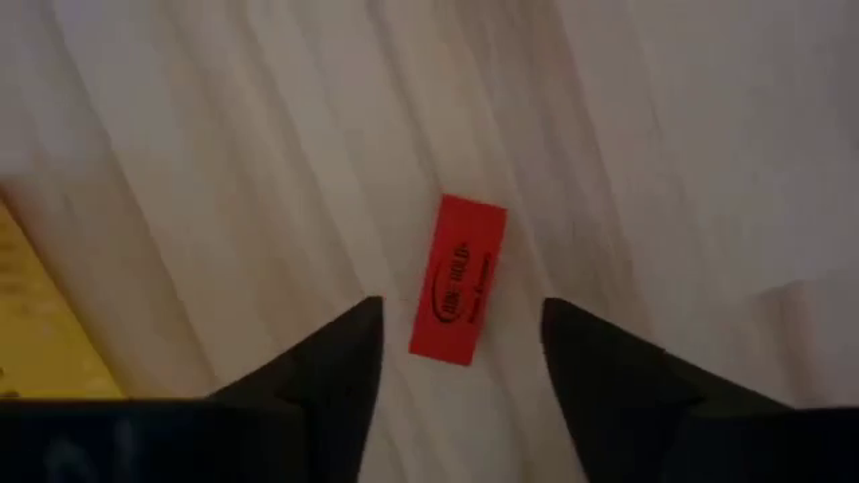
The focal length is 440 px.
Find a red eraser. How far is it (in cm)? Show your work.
Position in the image: (458, 279)
Edges: (441, 359), (476, 199)
Span in pixels = sqrt((476 - 441)^2 + (359 - 199)^2) = 164 px
Physical span ≈ 4.9 cm
Distance = focal length * physical span / span in pixels = 440 * 4.9 / 164 = 13.1 cm
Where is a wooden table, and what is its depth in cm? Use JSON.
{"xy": [644, 160], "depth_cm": 13.3}
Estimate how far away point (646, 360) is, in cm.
7.1
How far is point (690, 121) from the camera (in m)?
0.13
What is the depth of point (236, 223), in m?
0.14
